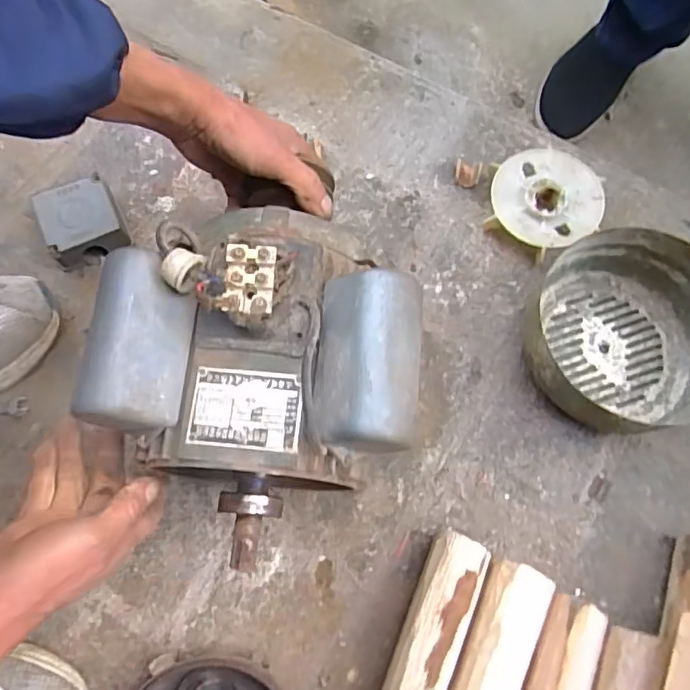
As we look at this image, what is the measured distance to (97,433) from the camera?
42.9 cm

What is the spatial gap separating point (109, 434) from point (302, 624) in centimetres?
22.5

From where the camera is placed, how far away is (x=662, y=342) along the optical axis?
551 mm

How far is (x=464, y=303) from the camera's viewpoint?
56.3 centimetres

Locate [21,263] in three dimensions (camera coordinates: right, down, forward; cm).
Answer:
(-32.4, -8.2, 57.0)

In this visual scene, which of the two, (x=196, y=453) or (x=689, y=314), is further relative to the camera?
(x=689, y=314)

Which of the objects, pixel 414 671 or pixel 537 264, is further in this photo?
pixel 537 264

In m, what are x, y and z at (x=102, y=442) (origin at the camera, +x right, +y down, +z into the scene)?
(-0.182, 0.073, 0.427)

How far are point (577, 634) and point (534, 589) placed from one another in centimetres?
4.2

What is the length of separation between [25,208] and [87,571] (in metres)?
0.42

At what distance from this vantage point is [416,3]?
2.943 ft

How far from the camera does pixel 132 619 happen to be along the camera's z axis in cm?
47.9

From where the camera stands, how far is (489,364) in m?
0.54

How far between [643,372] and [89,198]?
559mm

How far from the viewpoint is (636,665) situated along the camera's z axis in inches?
16.52

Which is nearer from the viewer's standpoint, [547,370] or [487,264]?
[547,370]

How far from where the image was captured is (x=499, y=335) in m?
0.55

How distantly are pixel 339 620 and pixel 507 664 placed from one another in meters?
0.14

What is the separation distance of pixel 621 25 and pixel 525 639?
736 millimetres

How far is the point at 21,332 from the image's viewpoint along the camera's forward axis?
503 millimetres

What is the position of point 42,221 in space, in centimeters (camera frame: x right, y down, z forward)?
(-29.2, -11.9, 54.8)

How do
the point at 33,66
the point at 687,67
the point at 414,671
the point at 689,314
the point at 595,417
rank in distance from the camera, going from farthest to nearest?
the point at 687,67, the point at 689,314, the point at 595,417, the point at 414,671, the point at 33,66

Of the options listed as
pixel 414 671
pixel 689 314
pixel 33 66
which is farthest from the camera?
pixel 689 314
